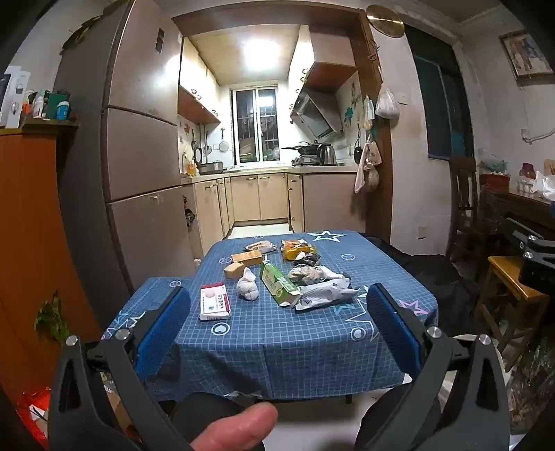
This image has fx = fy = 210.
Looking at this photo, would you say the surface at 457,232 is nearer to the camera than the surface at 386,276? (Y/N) N
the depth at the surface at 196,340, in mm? approximately 326mm
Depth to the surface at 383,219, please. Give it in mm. approximately 1376mm
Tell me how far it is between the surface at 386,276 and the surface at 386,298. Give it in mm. approximately 465mm
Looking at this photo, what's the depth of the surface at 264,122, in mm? approximately 3170mm
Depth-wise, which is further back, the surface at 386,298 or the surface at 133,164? the surface at 133,164
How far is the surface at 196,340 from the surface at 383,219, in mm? approximately 1398mm
